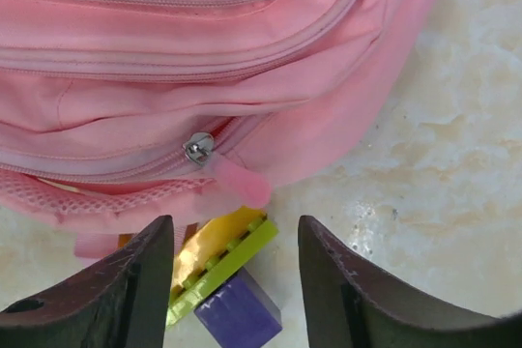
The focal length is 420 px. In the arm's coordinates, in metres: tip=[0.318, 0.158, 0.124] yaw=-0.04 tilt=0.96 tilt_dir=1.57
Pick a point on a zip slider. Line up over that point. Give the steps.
Zip slider: pixel (246, 183)
Going straight down, the gripper lands at: (248, 215)
Error right in the picture ~ 0.001 m
Error up in the picture ~ 0.015 m
Picture right, in the arm's axes = (cos(yaw), sin(yaw)) = (cos(-0.04), sin(-0.04)) = (0.999, -0.040)
Picture up, in the arm's axes = (-sin(yaw), cos(yaw)) = (0.040, 0.999)
Move = error right * picture right + error up * picture up = 0.001 * (0.999, -0.040) + 0.015 * (0.040, 0.999) = (0.002, 0.015) m
Target = tip + move = (0.318, 0.158) + (0.002, 0.015) = (0.320, 0.173) m
Distance to move = sqrt(0.002**2 + 0.015**2) = 0.015 m
Lined up before moving (within 0.02 m)? 0.015 < 0.02, so yes
